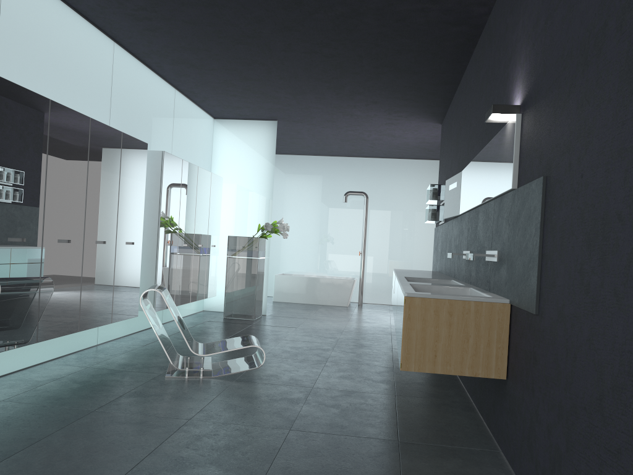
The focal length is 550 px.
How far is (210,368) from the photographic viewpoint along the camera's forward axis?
18.2 ft

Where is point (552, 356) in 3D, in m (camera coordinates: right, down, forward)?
(1.23, 0.56, 2.87)

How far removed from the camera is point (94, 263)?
232 inches

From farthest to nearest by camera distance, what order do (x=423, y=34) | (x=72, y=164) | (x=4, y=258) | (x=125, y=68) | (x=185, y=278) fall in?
(x=185, y=278)
(x=125, y=68)
(x=423, y=34)
(x=72, y=164)
(x=4, y=258)

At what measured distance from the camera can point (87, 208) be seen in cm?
568

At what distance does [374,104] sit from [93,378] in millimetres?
6126

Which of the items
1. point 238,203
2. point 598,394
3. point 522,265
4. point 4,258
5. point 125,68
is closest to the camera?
point 598,394

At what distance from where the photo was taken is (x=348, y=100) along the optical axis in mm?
8912

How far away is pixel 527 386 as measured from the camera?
331cm

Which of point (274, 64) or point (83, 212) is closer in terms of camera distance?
point (83, 212)

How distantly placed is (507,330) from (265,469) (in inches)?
73.9

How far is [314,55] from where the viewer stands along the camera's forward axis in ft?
22.7

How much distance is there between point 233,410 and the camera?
447cm

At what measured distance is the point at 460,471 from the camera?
138 inches

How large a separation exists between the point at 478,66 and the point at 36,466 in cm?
551

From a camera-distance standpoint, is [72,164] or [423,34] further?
[423,34]

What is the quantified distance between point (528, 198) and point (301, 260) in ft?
36.4

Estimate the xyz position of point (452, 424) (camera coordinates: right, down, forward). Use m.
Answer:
(1.11, 1.42, 4.45)

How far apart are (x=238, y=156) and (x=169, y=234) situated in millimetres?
3312

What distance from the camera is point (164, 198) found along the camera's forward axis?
762 centimetres

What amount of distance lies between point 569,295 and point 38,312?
442 cm

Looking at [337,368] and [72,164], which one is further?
[337,368]

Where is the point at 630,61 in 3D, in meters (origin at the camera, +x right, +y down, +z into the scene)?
(1.21, -0.73, 2.12)
